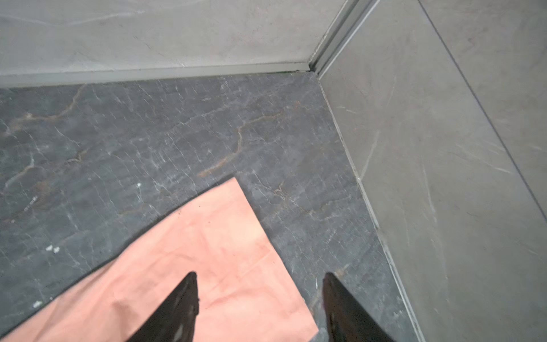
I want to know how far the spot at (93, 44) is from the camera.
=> approx. 272 millimeters
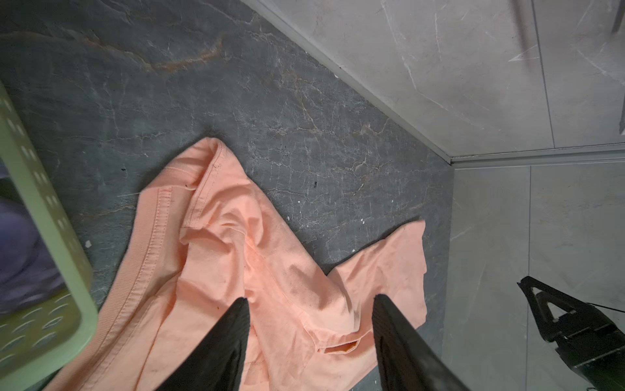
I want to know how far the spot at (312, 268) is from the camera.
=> approx. 274 millimeters
